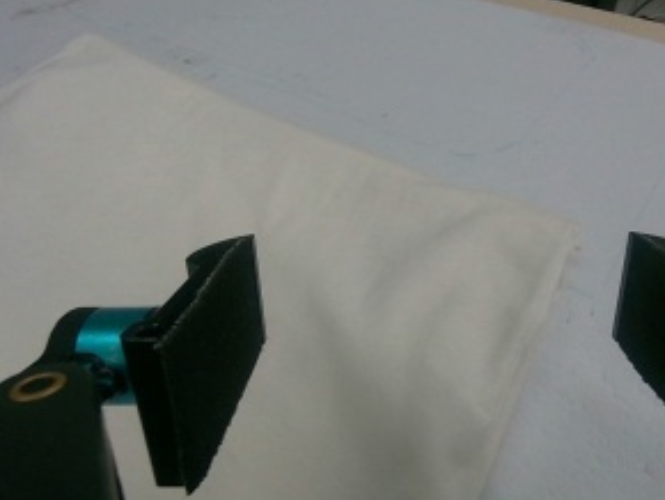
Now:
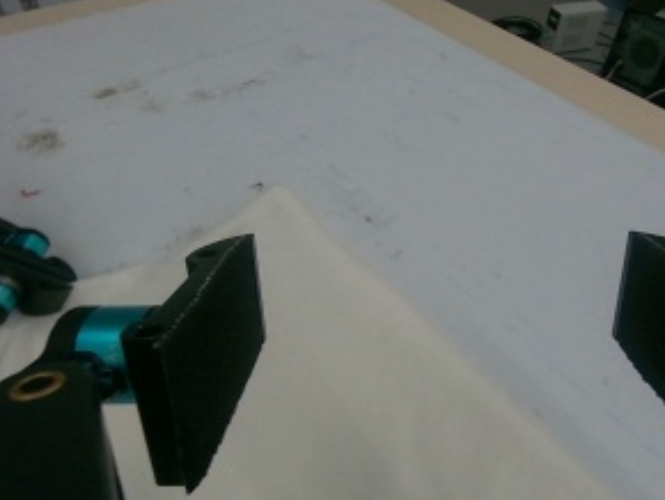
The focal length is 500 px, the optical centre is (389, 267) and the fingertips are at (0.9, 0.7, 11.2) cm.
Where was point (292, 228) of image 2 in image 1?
[107, 60]
